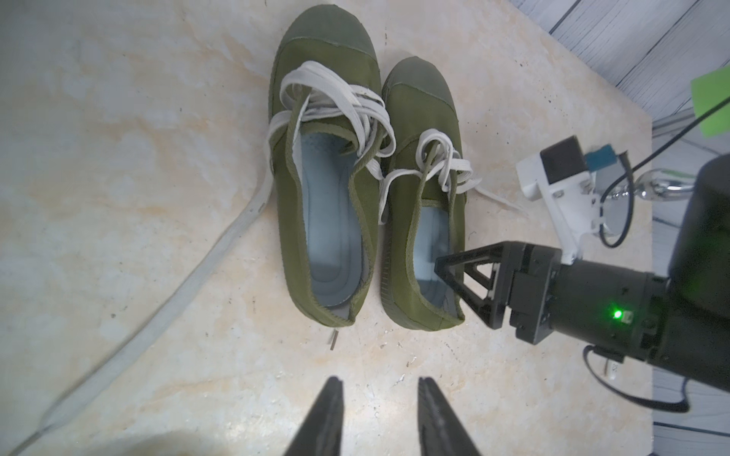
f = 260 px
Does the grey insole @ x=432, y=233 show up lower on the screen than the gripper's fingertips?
no
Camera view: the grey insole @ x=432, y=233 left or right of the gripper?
right
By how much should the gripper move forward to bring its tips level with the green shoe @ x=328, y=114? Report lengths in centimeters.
~13.2 centimeters
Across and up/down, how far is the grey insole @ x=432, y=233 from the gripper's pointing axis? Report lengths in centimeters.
right 5.9 centimeters, then down 2.1 centimeters
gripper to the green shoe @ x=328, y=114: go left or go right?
left
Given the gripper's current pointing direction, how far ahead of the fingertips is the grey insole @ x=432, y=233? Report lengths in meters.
~0.169 meters
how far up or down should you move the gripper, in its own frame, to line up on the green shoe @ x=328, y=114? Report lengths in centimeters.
up 8.1 centimeters
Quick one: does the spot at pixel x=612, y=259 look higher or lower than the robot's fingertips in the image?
higher
